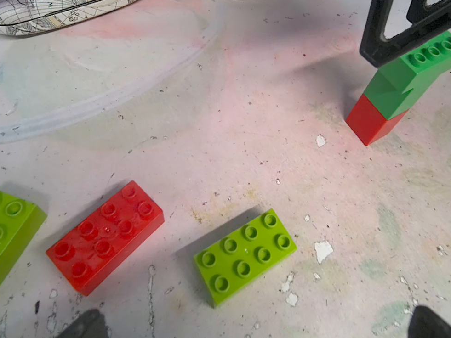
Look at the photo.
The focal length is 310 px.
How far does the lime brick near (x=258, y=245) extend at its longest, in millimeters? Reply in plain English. At full length, the lime brick near (x=258, y=245) measures close to 61 mm.
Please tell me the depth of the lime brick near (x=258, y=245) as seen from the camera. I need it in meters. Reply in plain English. Relative to the camera, the lime brick near (x=258, y=245) sits at a depth of 0.207 m.
